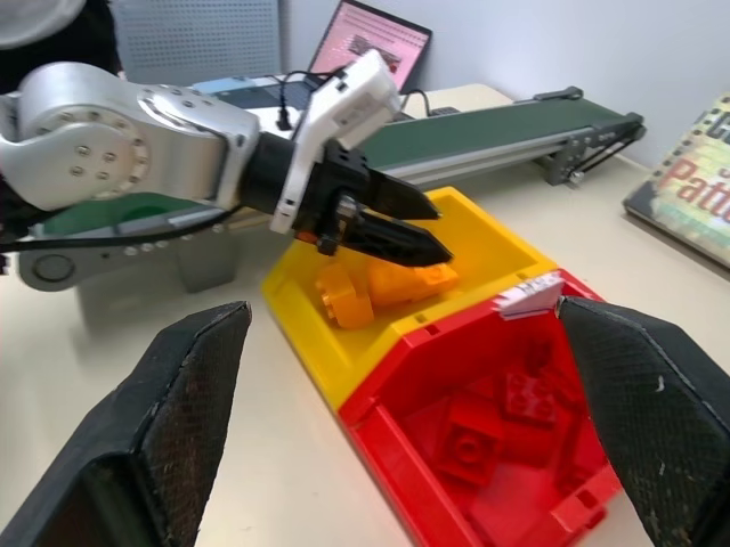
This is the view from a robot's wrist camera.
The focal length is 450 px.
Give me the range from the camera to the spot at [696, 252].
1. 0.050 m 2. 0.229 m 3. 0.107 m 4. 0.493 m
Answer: 4
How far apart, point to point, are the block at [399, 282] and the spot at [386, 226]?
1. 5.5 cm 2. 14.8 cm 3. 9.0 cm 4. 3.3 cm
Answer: 3
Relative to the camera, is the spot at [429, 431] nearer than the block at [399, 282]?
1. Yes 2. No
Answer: 1
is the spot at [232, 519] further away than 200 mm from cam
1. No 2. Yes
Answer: 2
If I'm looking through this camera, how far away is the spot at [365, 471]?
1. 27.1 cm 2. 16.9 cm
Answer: 1
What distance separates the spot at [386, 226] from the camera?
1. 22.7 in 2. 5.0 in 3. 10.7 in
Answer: 3
